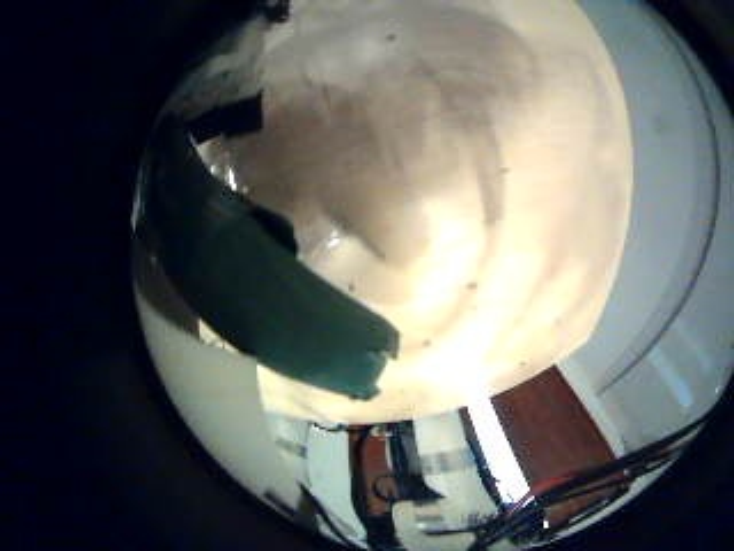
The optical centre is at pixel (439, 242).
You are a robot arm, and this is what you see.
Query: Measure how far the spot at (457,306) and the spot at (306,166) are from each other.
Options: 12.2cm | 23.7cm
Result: 12.2cm
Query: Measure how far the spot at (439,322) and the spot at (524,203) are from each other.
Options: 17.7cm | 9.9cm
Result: 9.9cm
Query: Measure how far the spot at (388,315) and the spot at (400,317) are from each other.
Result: 0.8cm.
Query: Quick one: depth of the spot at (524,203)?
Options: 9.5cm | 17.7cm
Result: 9.5cm
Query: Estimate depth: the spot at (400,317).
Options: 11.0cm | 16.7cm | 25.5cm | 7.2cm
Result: 11.0cm
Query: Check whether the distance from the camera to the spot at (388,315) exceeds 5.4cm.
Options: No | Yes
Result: Yes
